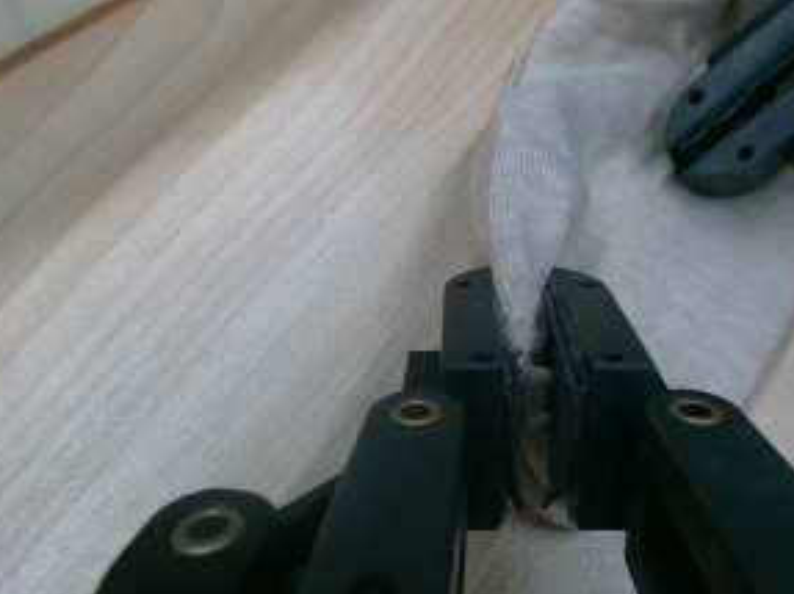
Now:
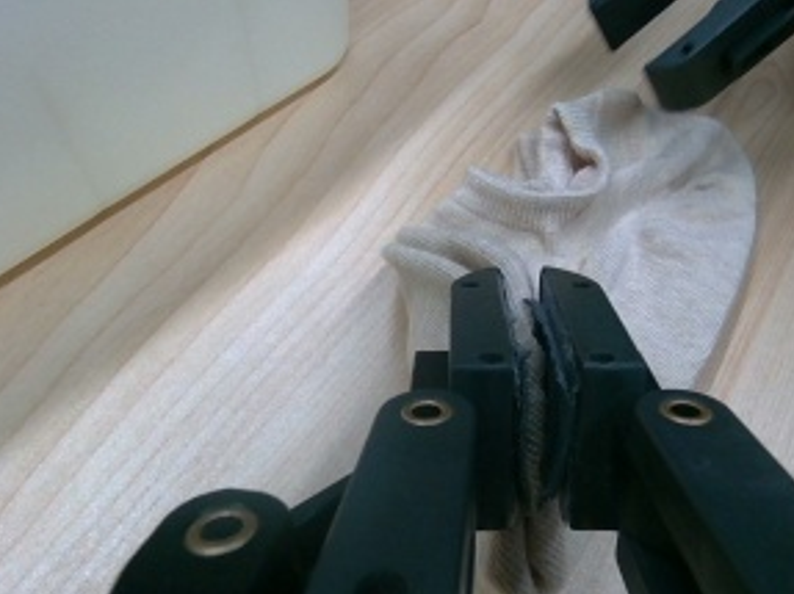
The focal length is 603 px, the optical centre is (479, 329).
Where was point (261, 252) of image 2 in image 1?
[236, 101]
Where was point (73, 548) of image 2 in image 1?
[10, 448]
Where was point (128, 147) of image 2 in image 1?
out of view
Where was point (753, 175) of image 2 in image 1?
out of view
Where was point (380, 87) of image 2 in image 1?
out of view
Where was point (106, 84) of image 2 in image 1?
out of view
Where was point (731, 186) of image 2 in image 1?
out of view
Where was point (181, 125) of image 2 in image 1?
out of view
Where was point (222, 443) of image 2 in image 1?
[193, 327]
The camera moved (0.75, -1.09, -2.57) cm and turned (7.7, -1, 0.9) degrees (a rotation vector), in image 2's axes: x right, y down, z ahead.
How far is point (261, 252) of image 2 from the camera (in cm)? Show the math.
In image 1: (236, 101)
Lens distortion: small
Corrected for the turn = (236, 101) rotated by (-7.7, 1, -0.9) degrees = (255, 194)
Shift in y = 194 − 252 = -58 px
Pixels from centre = 194 − 329 = -135 px
Depth = (focal length × move down − pixels from centre × move ahead) / shift = (603 × (-1.09) − (-135) × (-2.57)) / (-58) = (-657.27 − 346.95) / (-58) = -1004.22 / (-58) = 17.3 cm
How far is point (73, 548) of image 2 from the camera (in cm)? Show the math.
In image 1: (10, 448)
Lens distortion: small
Corrected for the turn = (10, 448) rotated by (-7.7, 1, -0.9) degrees = (12, 540)
Shift in x = 12 − 73 = -61 px
Pixels from centre = 12 − 479 = -467 px
Depth = (focal length × move right − pixels from centre × move ahead) / shift = (603 × 0.75 − (-467) × (-2.57)) / (-61) = (452.25 − 1200.19) / (-61) = -747.94 / (-61) = 12.3 cm
